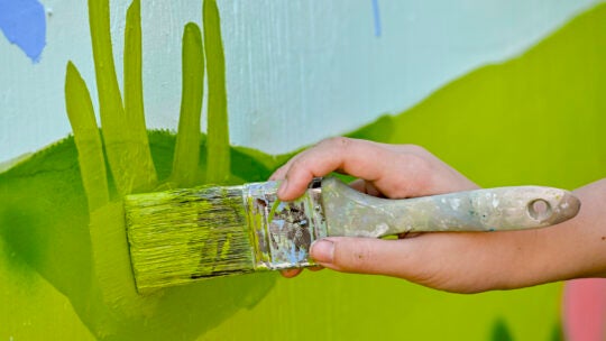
The span of the paintbrush at (303, 221) from edge to edge is 5 cm.
Measured point to point, the brush handle at (443, 211) and the paintbrush at (303, 221) are 8 cm apart.
The estimate for the length of the brush handle at (443, 211) is 14 cm.
The longest side of the paintbrush at (303, 221) is approximately 25 cm.
